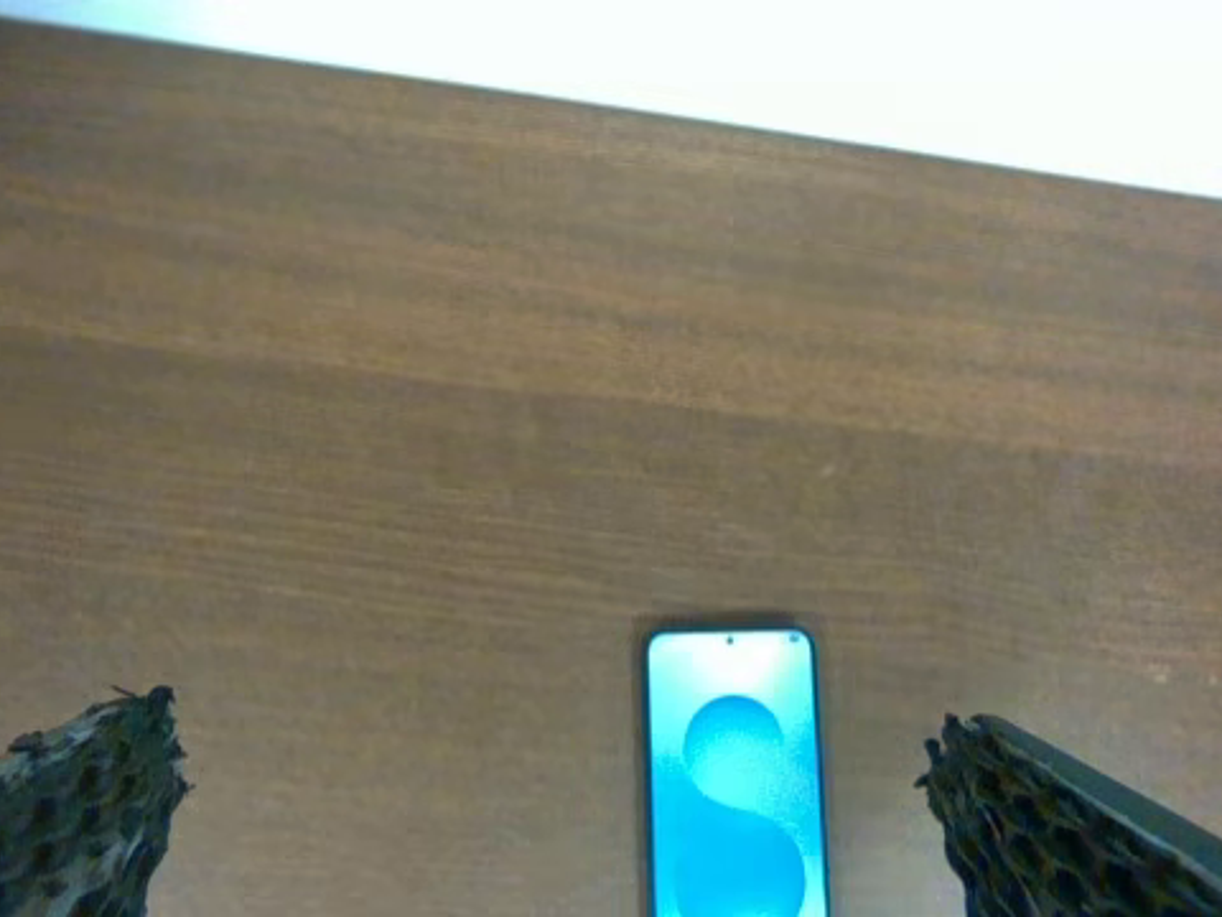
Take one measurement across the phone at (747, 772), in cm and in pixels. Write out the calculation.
Actual size ~ 7.5 cm
Opposite edges: (648, 774), (821, 771)
Apparent size = sqrt((821 - 648)**2 + (774 - 771)**2) = 173 px
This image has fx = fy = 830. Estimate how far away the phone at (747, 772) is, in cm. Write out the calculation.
Distance from the camera = focal length * actual size / apparent size = 830 * 7.5 / 173 = 36.0 cm
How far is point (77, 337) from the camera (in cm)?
36.5
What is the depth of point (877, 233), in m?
0.416
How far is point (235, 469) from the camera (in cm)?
36.1
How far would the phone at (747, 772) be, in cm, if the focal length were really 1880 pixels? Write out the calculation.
Distance from the camera = focal length * actual size / apparent size = 1880 * 7.5 / 173 = 81.5 cm
